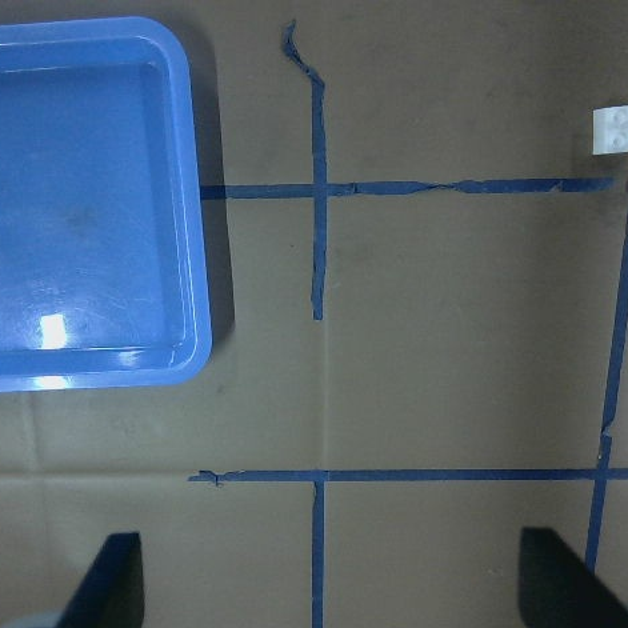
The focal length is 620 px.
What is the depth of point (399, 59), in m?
0.447
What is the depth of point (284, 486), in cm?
53.3
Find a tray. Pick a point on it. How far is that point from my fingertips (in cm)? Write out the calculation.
Where the fingertips would meet: pixel (327, 543), depth: about 16.0 cm
Tray: pixel (191, 200), depth: about 44.6 cm
Ahead = object depth - fingertip depth = 44.6 - 16.0 = 28.6 cm
Right of the fingertips: about -7.7 cm
Down from the fingertips: about -14.4 cm
Distance = sqrt(ahead^2 + right^2 + down^2) = sqrt(28.6^2 + (-7.7)^2 + (-14.4)^2) = 32.9 cm
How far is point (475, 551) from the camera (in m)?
0.542
